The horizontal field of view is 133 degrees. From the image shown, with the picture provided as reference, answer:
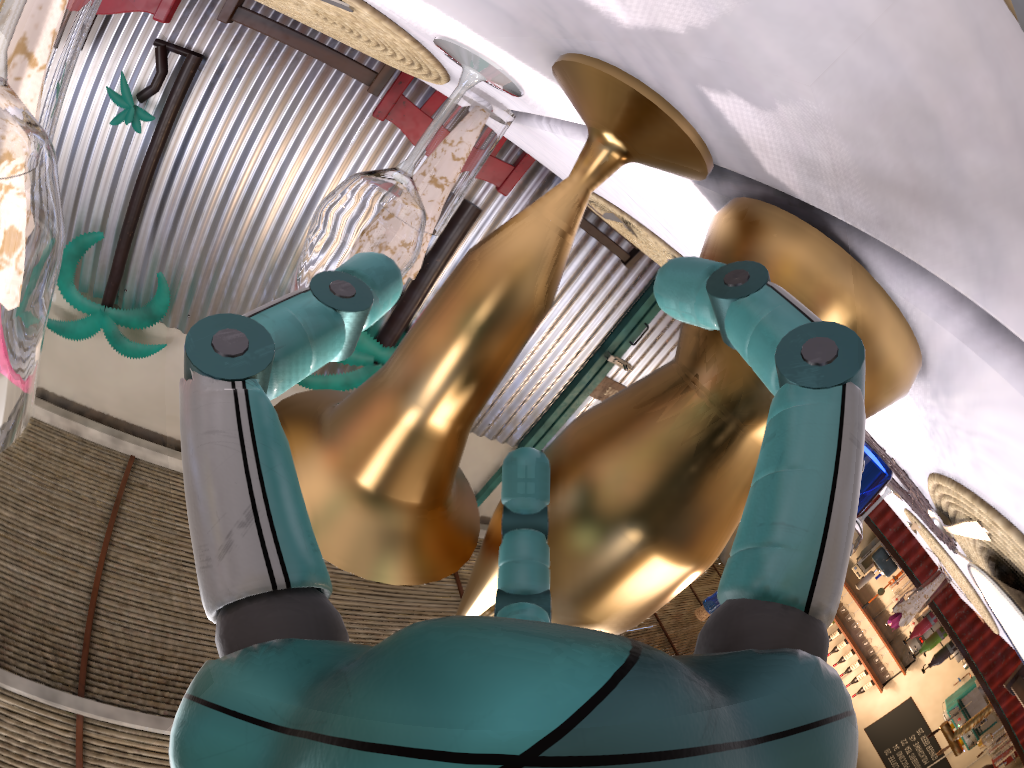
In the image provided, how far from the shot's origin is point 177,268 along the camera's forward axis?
1.284m

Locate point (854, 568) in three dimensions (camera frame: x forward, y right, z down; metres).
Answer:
(3.228, 3.446, 1.856)

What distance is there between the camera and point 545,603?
132 millimetres

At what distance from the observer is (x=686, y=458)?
0.164m

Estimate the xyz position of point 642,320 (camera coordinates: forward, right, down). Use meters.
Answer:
(2.095, 0.643, -0.313)

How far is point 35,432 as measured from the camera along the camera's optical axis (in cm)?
114.4

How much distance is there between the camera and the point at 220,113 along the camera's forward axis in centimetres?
103.2

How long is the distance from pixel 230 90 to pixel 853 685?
6.422 metres

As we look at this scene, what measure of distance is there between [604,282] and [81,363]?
245.4 cm

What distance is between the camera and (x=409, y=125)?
3.150 ft

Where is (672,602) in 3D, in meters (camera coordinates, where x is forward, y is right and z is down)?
(3.431, 1.432, 1.949)

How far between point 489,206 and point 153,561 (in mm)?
1971

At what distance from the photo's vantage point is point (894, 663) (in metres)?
2.646

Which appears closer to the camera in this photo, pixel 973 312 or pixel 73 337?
pixel 973 312

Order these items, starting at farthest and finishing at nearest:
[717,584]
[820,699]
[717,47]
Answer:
[717,584]
[717,47]
[820,699]

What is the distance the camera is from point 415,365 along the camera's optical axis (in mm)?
185

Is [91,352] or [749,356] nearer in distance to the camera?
[749,356]

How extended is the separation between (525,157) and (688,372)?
1103mm

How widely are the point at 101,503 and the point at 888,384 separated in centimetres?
223.6

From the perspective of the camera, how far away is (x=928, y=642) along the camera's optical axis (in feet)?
4.480

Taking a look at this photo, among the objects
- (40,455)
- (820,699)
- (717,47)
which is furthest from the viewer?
(40,455)

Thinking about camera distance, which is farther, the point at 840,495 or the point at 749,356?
the point at 749,356
